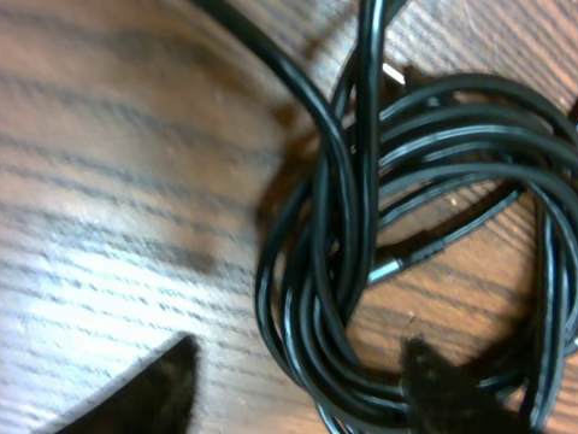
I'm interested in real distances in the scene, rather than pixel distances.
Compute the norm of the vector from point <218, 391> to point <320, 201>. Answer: The distance of point <218, 391> from point <320, 201> is about 77 mm.
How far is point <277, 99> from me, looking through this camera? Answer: Along the camera's viewing axis, point <277, 99> is 103 mm out.
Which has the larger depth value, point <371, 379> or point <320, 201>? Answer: Comparing point <320, 201> and point <371, 379>, the more distant object is point <371, 379>.
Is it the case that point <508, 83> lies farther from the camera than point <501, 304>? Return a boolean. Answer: False
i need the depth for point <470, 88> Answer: The camera sees point <470, 88> at a depth of 103 mm.
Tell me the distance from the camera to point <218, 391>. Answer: Looking through the camera, point <218, 391> is about 132 mm away.
